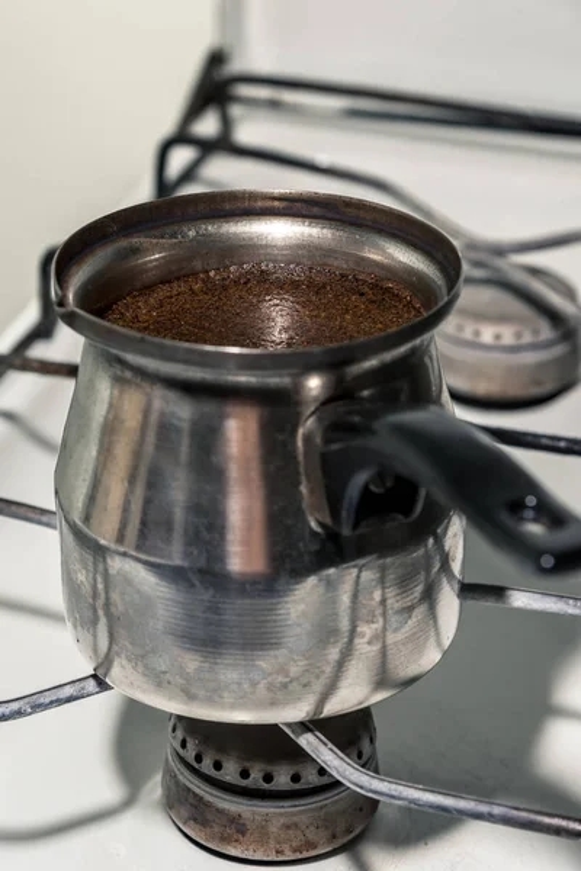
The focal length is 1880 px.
Operator: Depth reading at the burner ring @ x=260, y=799?
(A) 0.764 metres
(B) 0.452 metres
(C) 0.267 metres
Robot: B
Operator: How far apart, point to point, are the burner ring @ x=260, y=799 and the pot rim @ x=259, y=209?
(A) 0.226 metres
(B) 0.144 metres
Robot: B
Operator: Give an estimate of the distance between the stainless steel pot body @ x=246, y=475 and point x=26, y=449.
(A) 0.468 metres
(B) 2.079 metres
(C) 0.222 metres
(D) 0.986 metres
Robot: C
Operator: How far into the scene is the pot rim, counting from the camera?
(A) 0.467 metres
(B) 0.959 metres
Robot: A
Operator: Point x=172, y=640 is how far from point x=295, y=296?
(A) 0.099 metres
(B) 0.050 metres
(C) 0.025 metres
(D) 0.013 metres
Robot: A
Operator: Along the viewing direction, how far away is point x=172, y=640?
(A) 0.411 metres
(B) 0.736 metres
(C) 1.318 metres
(D) 0.229 metres
Robot: A
Operator: Would the stainless steel pot body be more than 0.23 metres from the camera in this shot?
(A) No
(B) Yes
Robot: B
